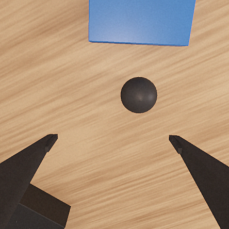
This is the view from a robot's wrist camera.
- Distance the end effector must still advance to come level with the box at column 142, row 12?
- Around 6.2 cm to go.
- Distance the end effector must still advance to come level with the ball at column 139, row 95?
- Around 5.1 cm to go.
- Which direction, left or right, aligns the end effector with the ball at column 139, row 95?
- Right, as far as I can tell.
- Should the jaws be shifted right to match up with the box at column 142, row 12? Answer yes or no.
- yes
